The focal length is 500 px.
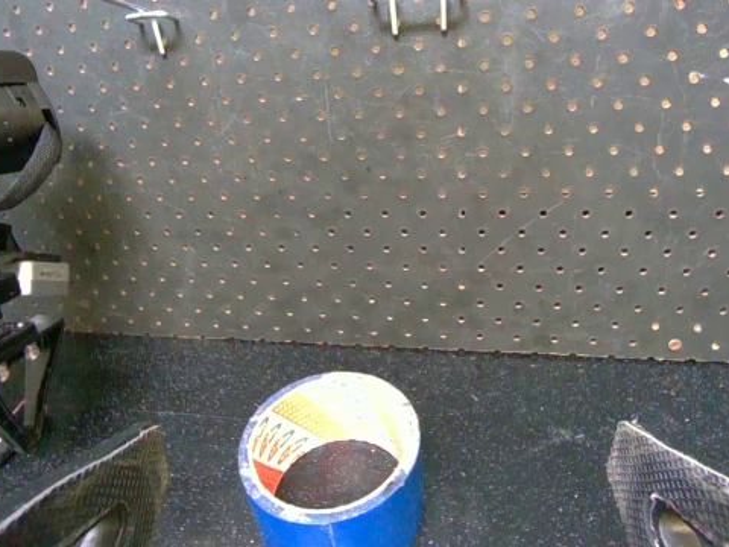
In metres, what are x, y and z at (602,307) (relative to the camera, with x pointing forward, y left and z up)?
(0.327, -0.161, -0.023)

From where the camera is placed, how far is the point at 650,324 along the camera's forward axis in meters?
0.324

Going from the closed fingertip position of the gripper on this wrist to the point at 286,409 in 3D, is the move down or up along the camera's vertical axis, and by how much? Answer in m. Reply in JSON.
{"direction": "down", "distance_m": 0.039}

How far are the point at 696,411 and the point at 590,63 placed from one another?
21.6 centimetres

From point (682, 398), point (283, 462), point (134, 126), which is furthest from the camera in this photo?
point (134, 126)

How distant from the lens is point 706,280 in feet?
1.004

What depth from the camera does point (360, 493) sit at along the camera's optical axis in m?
0.264

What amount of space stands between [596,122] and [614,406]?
17.4cm

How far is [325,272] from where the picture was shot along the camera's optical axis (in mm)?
364

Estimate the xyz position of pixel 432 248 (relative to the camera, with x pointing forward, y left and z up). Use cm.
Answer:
(34.0, -4.7, 1.7)

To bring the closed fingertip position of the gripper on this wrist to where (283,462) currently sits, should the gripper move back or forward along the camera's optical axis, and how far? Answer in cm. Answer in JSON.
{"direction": "forward", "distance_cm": 16.2}

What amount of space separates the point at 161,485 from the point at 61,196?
1.208ft

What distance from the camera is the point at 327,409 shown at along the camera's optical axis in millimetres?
273

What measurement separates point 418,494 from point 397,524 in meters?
0.020

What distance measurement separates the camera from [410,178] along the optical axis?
32.7 cm

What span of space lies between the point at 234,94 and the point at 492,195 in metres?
0.182

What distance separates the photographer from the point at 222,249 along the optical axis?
0.377 metres

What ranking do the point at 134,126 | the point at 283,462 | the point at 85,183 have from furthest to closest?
the point at 85,183 → the point at 134,126 → the point at 283,462

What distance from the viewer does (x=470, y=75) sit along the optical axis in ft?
0.975

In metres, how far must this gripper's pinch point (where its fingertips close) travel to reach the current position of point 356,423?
0.189

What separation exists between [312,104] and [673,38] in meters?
0.214

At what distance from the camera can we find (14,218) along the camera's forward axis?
1.347 ft

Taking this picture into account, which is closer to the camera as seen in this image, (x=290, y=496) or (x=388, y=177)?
(x=290, y=496)

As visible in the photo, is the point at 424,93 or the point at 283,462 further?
the point at 424,93

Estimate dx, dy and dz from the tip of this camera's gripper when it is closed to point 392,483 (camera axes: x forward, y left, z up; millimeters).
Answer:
(107, -7, -56)

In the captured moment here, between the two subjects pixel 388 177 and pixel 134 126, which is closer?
pixel 388 177

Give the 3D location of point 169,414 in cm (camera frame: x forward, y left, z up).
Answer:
(33.8, 13.0, -9.4)
